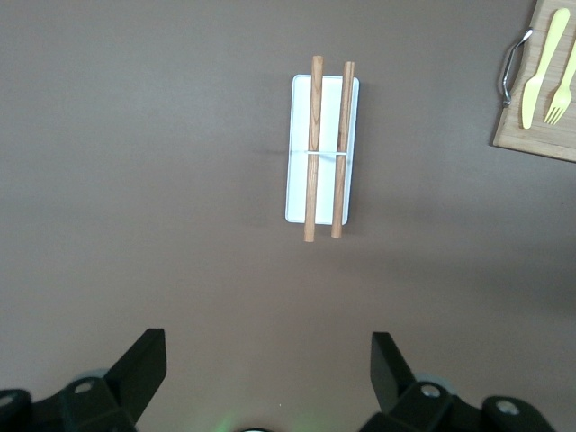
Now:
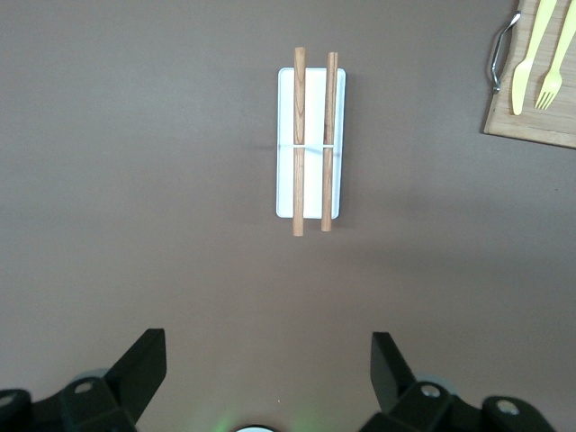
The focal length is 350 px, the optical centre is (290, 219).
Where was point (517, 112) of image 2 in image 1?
[526, 126]
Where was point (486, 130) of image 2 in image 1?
[495, 143]
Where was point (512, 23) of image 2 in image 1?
[524, 39]
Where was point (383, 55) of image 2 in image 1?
[397, 65]
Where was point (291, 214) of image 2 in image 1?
[301, 220]
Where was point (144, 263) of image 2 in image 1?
[151, 263]
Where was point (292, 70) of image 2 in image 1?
[307, 78]
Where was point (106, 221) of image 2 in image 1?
[115, 220]
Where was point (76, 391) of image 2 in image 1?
on the gripper
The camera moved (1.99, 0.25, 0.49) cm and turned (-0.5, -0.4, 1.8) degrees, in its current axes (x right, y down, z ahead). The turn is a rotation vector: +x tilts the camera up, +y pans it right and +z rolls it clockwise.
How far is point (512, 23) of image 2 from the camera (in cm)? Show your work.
Match in image 1: (524, 39)
Lens distortion: small
Without the rotation = (524, 39) rotated by (0.5, 0.4, -1.8) degrees = (523, 27)
Shift in x = 523 − 512 = 11 px
Pixels from centre = 523 − 290 = 233 px
Depth = (focal length × move right − pixels from centre × move ahead) / shift = (350 × 1.99 − 233 × 0.49) / 11 = (696.5 − 114.17) / 11 = 582.33 / 11 = 52.9 cm
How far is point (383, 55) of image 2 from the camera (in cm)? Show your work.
Match in image 1: (397, 65)
Lens distortion: small
Without the rotation = (397, 65) rotated by (0.5, 0.4, -1.8) degrees = (395, 58)
Shift in x = 395 − 383 = 12 px
Pixels from centre = 395 − 290 = 105 px
Depth = (focal length × move right − pixels from centre × move ahead) / shift = (350 × 1.99 − 105 × 0.49) / 12 = (696.5 − 51.45) / 12 = 645.05 / 12 = 53.8 cm
